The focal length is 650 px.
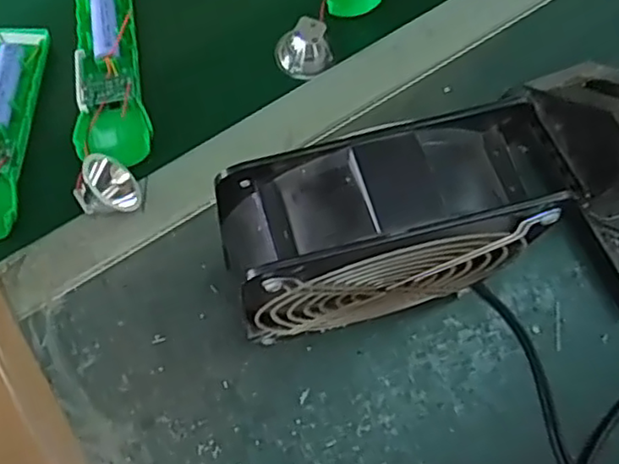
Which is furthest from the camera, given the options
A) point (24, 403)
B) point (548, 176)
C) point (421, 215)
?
point (548, 176)

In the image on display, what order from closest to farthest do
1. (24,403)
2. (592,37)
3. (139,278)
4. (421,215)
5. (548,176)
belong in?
(421,215)
(24,403)
(139,278)
(548,176)
(592,37)

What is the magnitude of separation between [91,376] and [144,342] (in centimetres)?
3.7

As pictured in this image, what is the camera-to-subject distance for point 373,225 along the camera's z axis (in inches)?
10.78

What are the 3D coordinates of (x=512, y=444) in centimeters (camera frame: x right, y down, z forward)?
(11.3, 12.2, 39.2)

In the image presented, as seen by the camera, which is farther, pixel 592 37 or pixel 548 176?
pixel 592 37

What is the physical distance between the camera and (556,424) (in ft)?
1.302

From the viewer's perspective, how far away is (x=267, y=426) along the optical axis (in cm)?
38.2

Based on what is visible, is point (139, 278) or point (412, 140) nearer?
point (412, 140)

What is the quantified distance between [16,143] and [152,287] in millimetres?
133

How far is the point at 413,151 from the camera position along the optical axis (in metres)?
0.287

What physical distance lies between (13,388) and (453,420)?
259 millimetres

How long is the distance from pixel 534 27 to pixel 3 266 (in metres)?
0.430

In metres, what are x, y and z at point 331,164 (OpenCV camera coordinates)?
(0.009, -0.029, 0.284)

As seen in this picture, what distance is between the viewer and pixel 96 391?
0.379m

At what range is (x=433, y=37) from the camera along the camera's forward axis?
46.9cm

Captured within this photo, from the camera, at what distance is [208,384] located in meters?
0.388

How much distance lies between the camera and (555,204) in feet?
0.942

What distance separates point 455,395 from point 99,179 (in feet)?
0.828

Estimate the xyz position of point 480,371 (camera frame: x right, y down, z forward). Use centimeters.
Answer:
(10.0, 8.3, 40.5)

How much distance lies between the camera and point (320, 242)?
282 millimetres

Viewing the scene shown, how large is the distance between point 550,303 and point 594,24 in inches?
9.40

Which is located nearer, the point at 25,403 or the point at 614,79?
the point at 25,403
